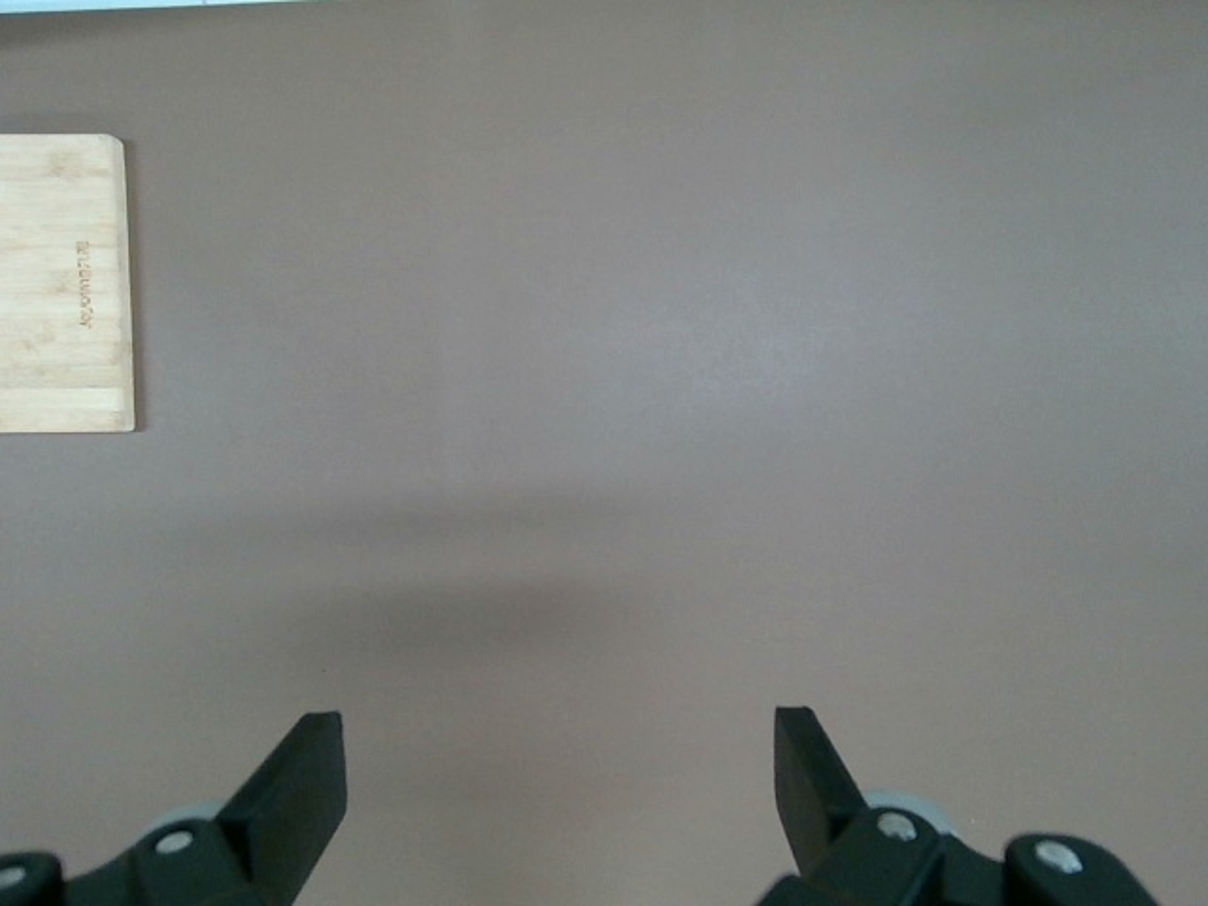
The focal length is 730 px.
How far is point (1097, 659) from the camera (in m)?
0.603
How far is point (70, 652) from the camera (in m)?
0.619
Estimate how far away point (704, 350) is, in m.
0.595
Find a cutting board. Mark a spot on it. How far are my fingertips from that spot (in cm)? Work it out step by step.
Where the fingertips would meet: pixel (560, 722), depth: about 16.4 cm
Cutting board: pixel (65, 259), depth: about 58.6 cm
Ahead = object depth - fingertip depth = 58.6 - 16.4 = 42.2 cm
Right of the fingertips: about -43.0 cm
Down from the fingertips: about -21.9 cm
Distance = sqrt(ahead^2 + right^2 + down^2) = sqrt(42.2^2 + (-43.0)^2 + (-21.9)^2) = 64.1 cm
